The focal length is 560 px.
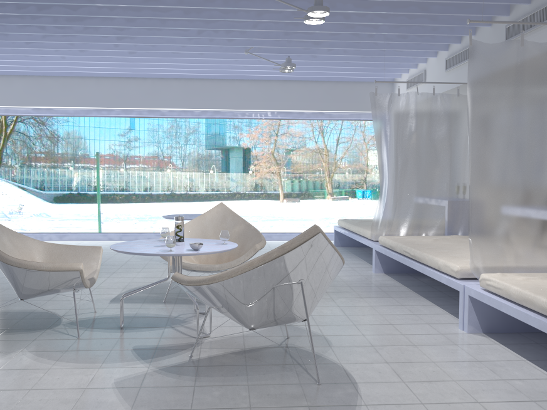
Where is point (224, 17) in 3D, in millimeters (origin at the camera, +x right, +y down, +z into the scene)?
(-459, -1752, 5176)

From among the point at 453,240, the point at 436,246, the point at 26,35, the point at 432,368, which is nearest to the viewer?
the point at 432,368

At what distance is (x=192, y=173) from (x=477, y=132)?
7.16 m

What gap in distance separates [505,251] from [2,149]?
8978 millimetres

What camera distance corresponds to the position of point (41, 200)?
9.93 m

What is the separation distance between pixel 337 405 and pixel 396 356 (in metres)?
0.79

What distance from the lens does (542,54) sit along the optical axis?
3.57 m

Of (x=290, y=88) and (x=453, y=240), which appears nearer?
(x=453, y=240)

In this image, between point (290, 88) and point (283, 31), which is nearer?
point (283, 31)

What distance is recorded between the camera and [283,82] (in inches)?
331

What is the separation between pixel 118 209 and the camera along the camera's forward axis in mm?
10051

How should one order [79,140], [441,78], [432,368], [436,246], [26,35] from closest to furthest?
[432,368], [436,246], [26,35], [441,78], [79,140]

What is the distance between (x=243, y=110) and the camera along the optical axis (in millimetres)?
8499

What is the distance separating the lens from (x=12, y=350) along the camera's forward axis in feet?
10.2

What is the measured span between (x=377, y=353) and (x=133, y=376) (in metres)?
1.33

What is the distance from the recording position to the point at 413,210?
577 cm

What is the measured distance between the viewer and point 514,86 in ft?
11.7

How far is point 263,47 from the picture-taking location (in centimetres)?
660

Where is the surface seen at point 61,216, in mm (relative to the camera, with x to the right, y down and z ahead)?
(-3825, 209, 9978)

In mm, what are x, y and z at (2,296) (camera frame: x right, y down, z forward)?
(-2207, 744, 4513)

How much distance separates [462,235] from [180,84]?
466cm

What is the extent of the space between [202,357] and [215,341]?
11.6 inches

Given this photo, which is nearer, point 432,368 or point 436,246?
point 432,368
